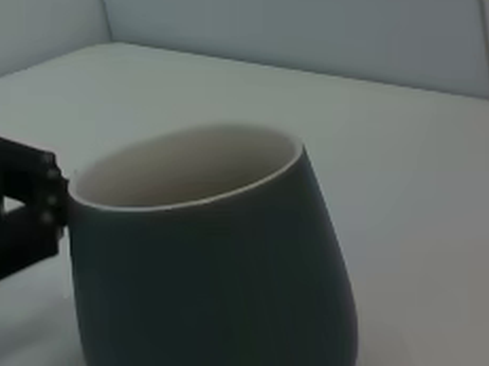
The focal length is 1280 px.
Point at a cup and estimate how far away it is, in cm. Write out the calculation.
Location: (214, 297)
Endpoints: (79, 326), (342, 260)
Apparent span = √((342 - 79)² + (326 - 260)²) = 271 px
Physical span ≈ 9.3 cm
Depth = focal length × physical span / apparent span = 1280 × 9.3 / 271 = 43.9 cm
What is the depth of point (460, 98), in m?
0.709
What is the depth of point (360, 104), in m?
0.735
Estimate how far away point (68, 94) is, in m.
0.903
